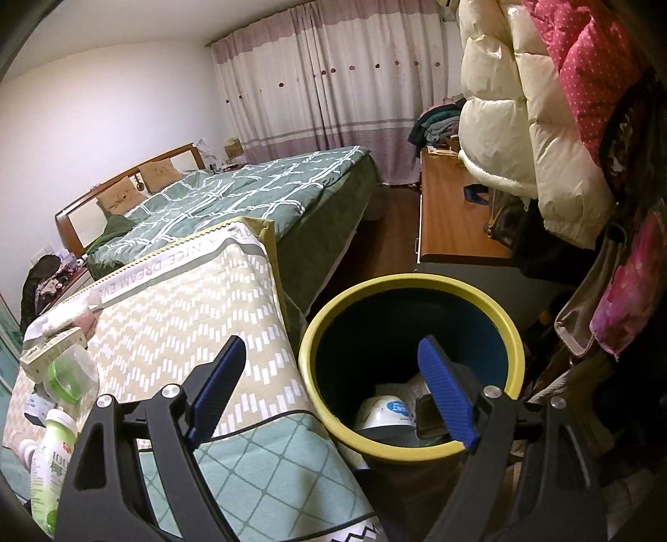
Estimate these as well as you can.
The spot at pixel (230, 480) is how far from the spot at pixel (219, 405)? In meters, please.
0.092 m
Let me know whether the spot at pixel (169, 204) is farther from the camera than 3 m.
No
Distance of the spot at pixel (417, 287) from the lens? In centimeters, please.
32.2 cm
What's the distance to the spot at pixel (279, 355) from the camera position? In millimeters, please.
201 mm
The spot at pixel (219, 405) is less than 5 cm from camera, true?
No
